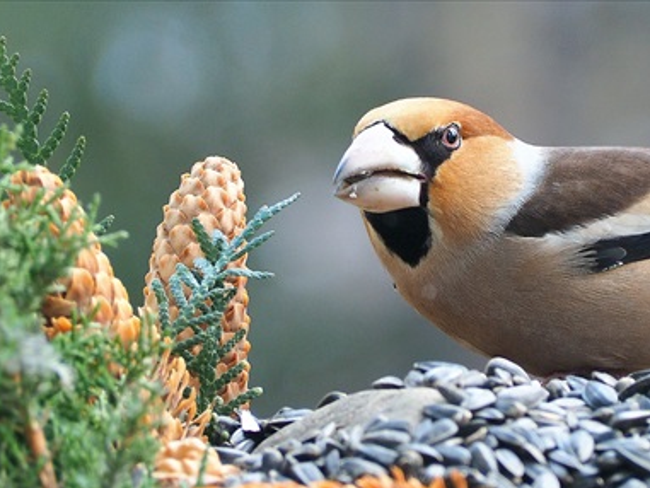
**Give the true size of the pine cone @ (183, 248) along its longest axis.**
0.064 meters

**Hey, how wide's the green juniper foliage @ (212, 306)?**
0.026 meters

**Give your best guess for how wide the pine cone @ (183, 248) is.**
0.026 meters

